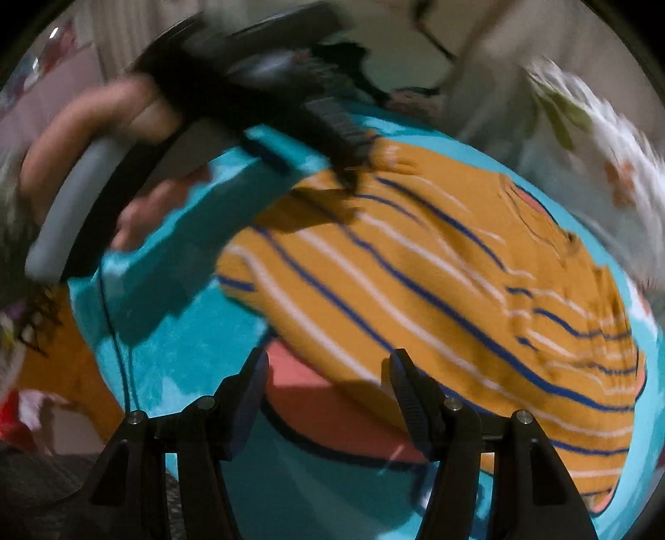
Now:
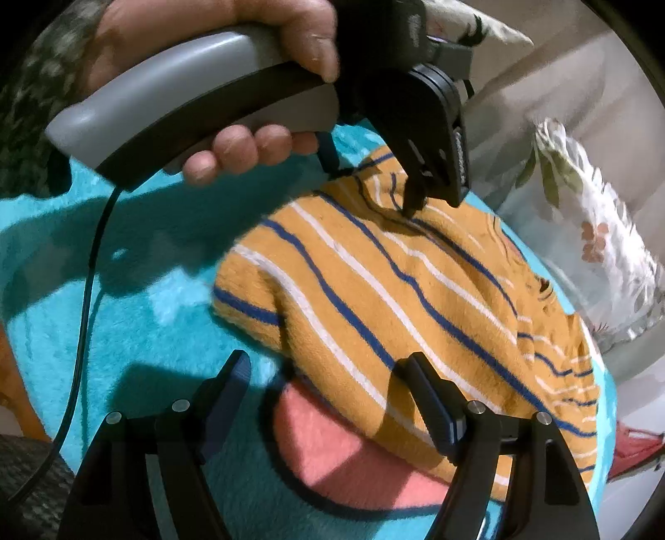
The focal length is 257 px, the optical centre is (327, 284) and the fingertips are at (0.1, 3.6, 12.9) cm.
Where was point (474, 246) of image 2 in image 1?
[453, 206]
